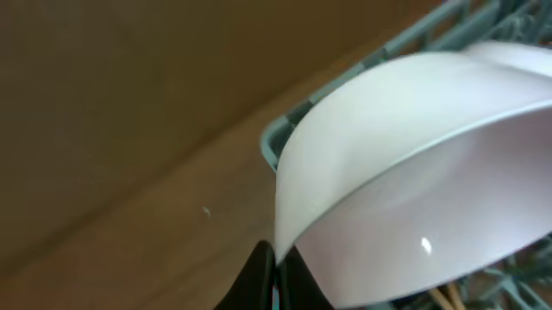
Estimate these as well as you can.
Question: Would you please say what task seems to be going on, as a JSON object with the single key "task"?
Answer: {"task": "handling a white dish at a dish rack"}

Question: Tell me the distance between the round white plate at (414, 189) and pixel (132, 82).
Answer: Somewhere around 11.9 in.

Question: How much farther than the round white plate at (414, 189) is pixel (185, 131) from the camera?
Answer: 10.1 in.

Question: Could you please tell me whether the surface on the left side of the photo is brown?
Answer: Yes, the surface on the left is brown.

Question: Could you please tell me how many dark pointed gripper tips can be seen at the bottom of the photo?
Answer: Two tips

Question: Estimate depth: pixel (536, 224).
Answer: About 4.7 in from the camera.

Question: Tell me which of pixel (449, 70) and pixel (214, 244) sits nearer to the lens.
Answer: Pixel (449, 70), by the look of it.

